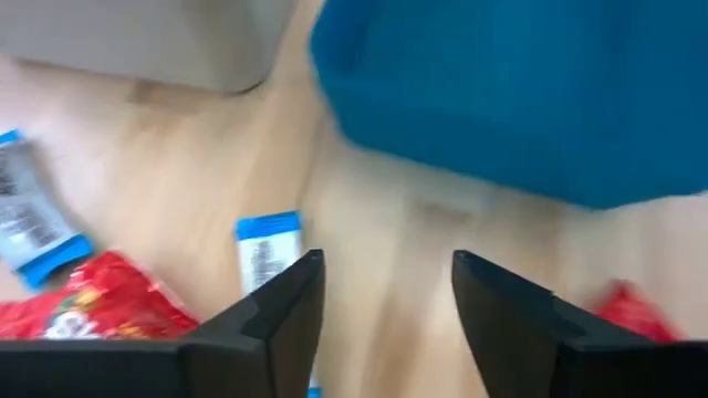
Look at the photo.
lateral gap to the shiny red candy packet at (x=625, y=310)	Right by 11.7 cm
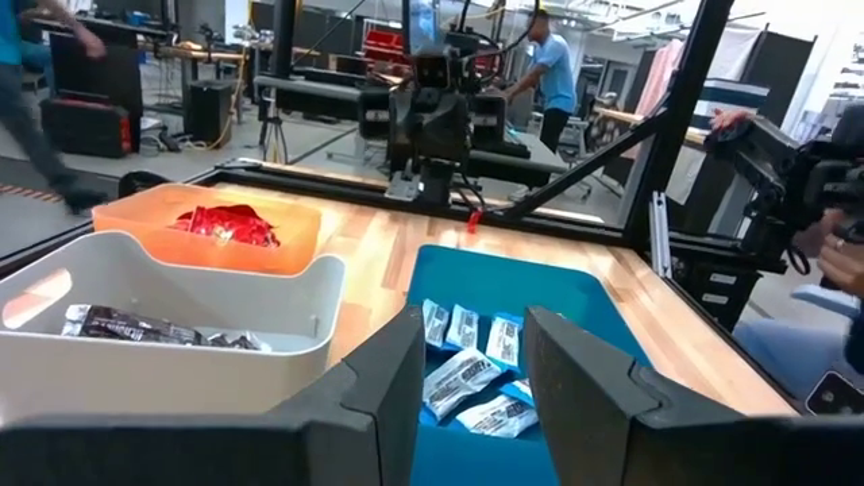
lateral gap to the blue tray at (x=493, y=284)	Right by 4.9 cm
